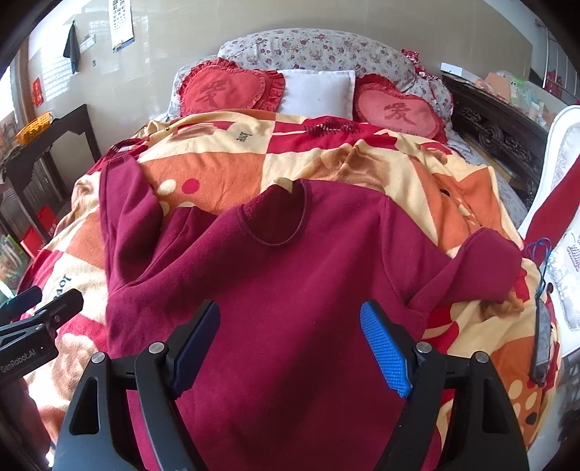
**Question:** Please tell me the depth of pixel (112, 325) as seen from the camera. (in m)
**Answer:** Somewhere near 0.180m.

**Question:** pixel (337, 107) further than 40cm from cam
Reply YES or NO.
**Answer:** YES

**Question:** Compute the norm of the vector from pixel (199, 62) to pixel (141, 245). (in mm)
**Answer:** That's roughly 954mm.

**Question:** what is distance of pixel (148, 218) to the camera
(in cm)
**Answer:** I'd estimate 24.7cm.

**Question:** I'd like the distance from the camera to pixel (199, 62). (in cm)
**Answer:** Around 68.8cm.

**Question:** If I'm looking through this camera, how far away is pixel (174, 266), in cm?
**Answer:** Pixel (174, 266) sits about 20.5cm away.

